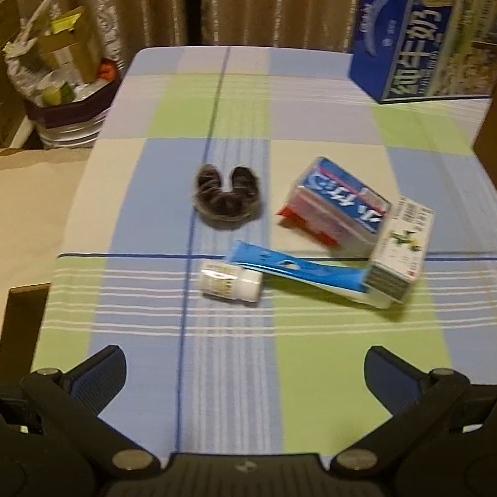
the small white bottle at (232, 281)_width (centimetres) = 2.7
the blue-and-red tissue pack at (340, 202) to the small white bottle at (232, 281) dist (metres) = 0.109
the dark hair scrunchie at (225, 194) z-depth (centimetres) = 33.4
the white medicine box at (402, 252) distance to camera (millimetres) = 283
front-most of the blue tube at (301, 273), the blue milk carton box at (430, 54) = blue tube
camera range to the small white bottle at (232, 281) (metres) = 0.296
